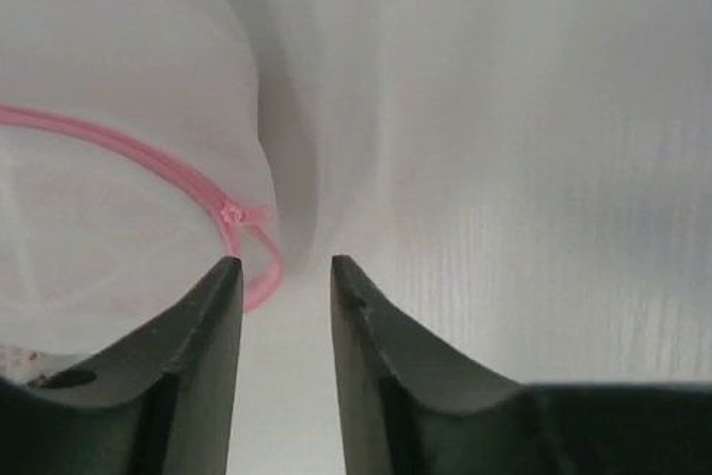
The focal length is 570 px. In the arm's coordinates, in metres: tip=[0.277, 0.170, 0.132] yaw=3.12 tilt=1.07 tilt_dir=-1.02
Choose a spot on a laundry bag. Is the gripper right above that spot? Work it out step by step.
Laundry bag: pixel (53, 200)
Where the gripper would land: (489, 232)
Gap right in the image ≈ -0.094 m
Gap up in the image ≈ 0.014 m
Image right, in the arm's axes = (cos(yaw), sin(yaw)) = (cos(3.12), sin(3.12)) = (-1.000, 0.022)
Image up, in the arm's axes = (-sin(yaw), cos(yaw)) = (-0.022, -1.000)
Move = gap right * image right + gap up * image up = -0.094 * (-1.000, 0.022) + 0.014 * (-0.022, -1.000) = (0.094, -0.016) m
Target = tip + move = (0.277, 0.170) + (0.094, -0.016) = (0.371, 0.154) m
Distance to move = sqrt(0.094^2 + (-0.016)^2) = 0.095 m
Lined up (within 0.02 m)? 0.095 >= 0.02, so no
